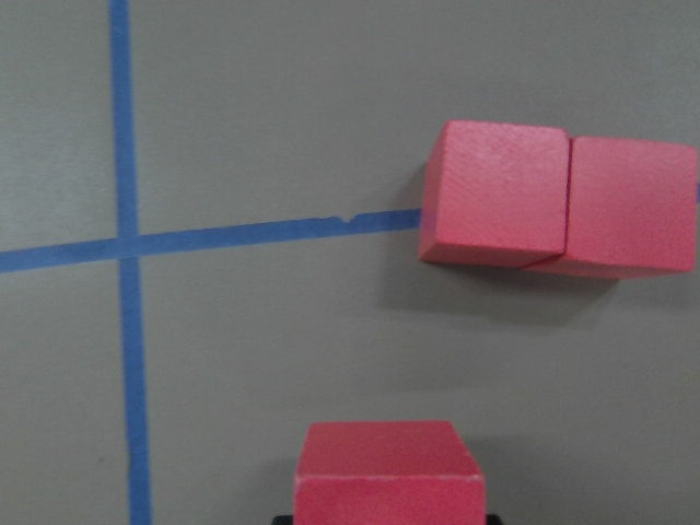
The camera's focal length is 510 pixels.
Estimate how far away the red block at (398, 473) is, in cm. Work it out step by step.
True size ≈ 5.2 cm
Endpoints: (296, 473), (480, 473)
Size in pixels = 480 - 296 = 184 px
Depth = focal length × true size / size in pixels = 510 × 5.2 / 184 = 14.4 cm
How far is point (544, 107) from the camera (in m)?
0.26
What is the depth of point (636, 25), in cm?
26.7
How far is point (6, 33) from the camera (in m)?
0.27
